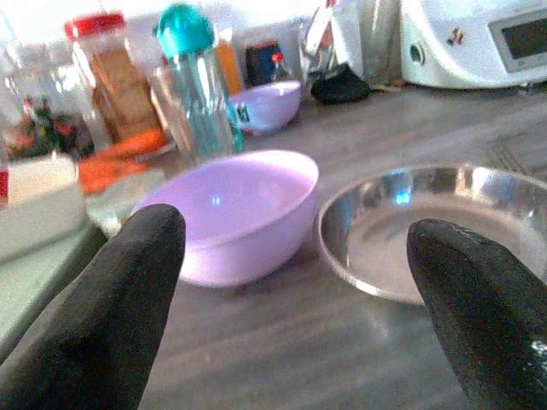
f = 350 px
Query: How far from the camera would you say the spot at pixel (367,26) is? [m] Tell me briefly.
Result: The spot at pixel (367,26) appears at a camera distance of 0.677 m.
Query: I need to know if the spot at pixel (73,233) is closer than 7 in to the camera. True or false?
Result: false
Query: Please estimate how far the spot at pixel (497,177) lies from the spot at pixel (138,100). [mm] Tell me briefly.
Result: Between the spot at pixel (497,177) and the spot at pixel (138,100), the distance is 600 mm.
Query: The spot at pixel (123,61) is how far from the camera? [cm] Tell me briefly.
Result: The camera is separated from the spot at pixel (123,61) by 62.5 cm.
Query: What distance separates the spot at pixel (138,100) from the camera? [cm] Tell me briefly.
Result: The spot at pixel (138,100) appears at a camera distance of 64.4 cm.
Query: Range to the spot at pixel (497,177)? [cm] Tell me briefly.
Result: In camera coordinates, the spot at pixel (497,177) has a depth of 24.8 cm.
